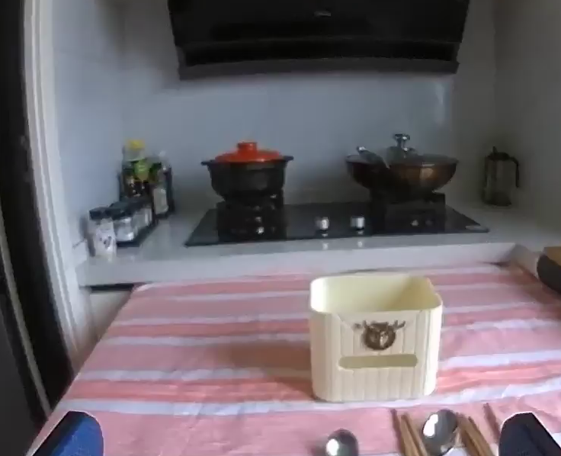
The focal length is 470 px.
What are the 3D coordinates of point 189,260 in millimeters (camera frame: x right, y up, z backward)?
(-199, -69, -1016)

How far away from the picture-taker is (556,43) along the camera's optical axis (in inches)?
42.57

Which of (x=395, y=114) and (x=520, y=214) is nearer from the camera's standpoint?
(x=520, y=214)

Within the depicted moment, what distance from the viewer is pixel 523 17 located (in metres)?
1.24

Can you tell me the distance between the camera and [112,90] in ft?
4.39

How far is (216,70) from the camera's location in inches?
55.28

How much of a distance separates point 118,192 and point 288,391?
0.99 m

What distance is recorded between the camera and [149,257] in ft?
3.42

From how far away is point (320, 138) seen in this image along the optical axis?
1536 millimetres

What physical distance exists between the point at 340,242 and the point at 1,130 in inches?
31.77

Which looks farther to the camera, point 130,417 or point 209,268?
point 209,268

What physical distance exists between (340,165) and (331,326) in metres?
1.08

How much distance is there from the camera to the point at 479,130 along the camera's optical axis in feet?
5.00

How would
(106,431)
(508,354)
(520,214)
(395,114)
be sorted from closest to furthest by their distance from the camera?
1. (106,431)
2. (508,354)
3. (520,214)
4. (395,114)

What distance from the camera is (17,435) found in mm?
1050

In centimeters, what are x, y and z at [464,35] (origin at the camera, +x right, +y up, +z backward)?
(62.5, 68.5, -145.6)

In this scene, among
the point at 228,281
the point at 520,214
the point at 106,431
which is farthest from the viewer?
the point at 520,214

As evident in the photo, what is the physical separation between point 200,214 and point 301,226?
0.39 m

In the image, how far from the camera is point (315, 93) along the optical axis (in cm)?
150.7

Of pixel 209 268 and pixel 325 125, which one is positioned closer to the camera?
pixel 209 268

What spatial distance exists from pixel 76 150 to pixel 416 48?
3.406 feet

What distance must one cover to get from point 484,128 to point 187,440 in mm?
1445

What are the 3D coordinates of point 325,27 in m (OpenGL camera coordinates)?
(0.127, 0.604, -1.317)
